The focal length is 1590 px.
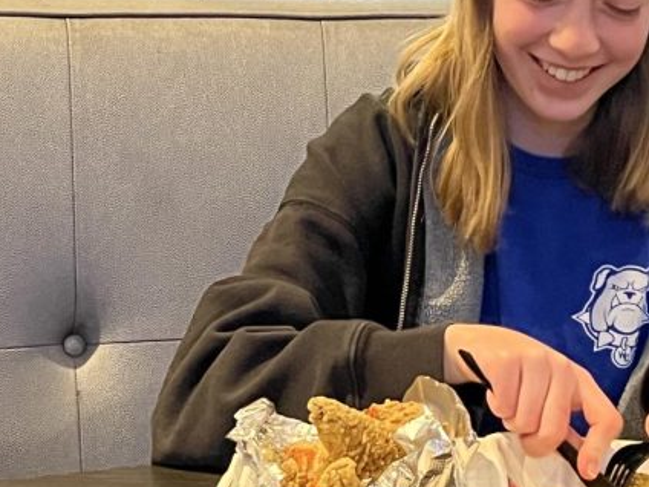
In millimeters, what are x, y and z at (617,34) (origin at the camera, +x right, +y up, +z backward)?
(261, 187, -1404)

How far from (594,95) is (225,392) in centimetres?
45

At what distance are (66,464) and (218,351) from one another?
2.16 feet

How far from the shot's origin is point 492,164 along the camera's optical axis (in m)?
1.51

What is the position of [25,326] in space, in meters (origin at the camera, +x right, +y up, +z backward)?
(-0.35, -0.10, -1.93)

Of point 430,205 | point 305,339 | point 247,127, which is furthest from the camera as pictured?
point 247,127

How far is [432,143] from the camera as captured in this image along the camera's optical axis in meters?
1.54

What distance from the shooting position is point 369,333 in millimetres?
1305

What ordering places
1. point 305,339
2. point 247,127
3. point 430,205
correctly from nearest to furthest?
point 305,339 < point 430,205 < point 247,127

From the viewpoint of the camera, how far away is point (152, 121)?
76.8 inches

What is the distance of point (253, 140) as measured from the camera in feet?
6.50

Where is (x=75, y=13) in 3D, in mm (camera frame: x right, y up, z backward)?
(-302, 281, -1974)

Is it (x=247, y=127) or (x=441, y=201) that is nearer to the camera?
(x=441, y=201)

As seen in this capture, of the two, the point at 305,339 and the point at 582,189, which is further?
the point at 582,189

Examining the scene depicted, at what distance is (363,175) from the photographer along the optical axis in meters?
1.54

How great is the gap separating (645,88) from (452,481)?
65 centimetres

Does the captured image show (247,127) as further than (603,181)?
Yes

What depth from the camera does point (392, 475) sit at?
3.32 feet

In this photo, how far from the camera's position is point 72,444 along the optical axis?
195 centimetres

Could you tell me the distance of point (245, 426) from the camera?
1.10m

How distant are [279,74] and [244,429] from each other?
0.96 m

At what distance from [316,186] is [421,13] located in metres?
0.64

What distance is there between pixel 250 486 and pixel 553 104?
1.80 ft
